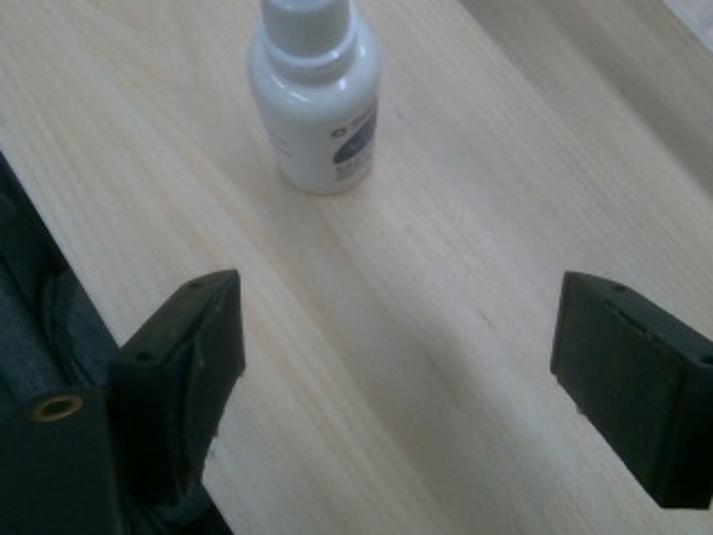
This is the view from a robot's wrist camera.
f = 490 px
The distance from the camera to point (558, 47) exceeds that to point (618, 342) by 0.08 m.
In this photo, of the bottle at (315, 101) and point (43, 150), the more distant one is point (43, 150).
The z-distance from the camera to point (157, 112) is 0.16 m.
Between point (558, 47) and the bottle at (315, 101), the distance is 0.10 m.
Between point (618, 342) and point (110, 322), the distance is 0.13 m.
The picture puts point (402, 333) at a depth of 0.14 m.
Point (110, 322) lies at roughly 0.14 m from the camera.
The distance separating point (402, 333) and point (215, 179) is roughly 0.08 m.
